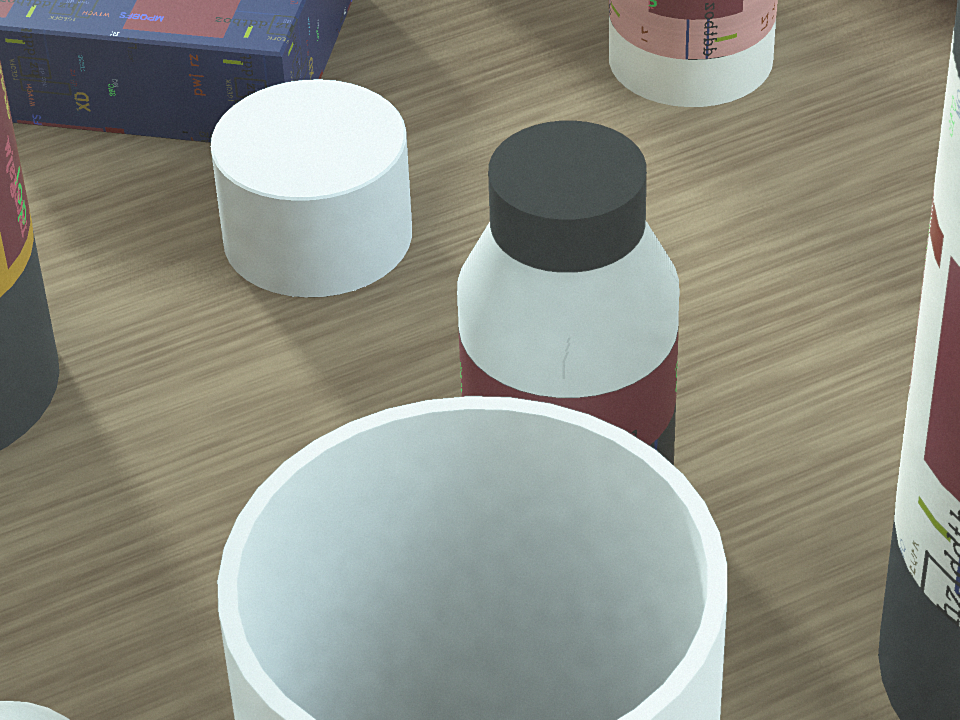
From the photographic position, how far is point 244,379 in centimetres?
56.9

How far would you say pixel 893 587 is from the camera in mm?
480

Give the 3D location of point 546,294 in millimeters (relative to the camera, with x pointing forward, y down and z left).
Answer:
(470, -12, -13)

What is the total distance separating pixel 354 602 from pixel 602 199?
0.292 ft

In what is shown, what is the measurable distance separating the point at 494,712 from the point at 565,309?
77 mm

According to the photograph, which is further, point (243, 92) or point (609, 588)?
point (243, 92)

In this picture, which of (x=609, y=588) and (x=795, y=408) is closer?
(x=609, y=588)

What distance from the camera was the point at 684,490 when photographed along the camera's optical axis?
1.308ft

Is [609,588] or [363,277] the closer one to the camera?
[609,588]

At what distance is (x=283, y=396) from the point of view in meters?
0.565

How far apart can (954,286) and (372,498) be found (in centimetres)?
10.4

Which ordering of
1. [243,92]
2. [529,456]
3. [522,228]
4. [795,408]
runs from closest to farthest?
[529,456]
[522,228]
[795,408]
[243,92]

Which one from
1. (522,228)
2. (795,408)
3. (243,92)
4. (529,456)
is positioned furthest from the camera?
(243,92)

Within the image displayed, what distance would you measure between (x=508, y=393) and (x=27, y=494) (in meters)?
0.123

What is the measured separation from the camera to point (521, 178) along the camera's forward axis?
46.7cm

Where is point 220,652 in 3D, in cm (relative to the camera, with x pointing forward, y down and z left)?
(50.9, 6.0, 5.3)

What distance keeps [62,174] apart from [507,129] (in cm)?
11.3

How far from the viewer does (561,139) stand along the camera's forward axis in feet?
1.560

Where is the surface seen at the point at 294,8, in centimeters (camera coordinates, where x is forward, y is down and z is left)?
(62.3, -8.8, 4.7)

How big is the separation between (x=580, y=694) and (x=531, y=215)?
8.9cm

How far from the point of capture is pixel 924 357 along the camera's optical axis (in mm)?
437

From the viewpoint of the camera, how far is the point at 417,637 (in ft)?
1.478

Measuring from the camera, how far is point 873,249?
1.956 ft
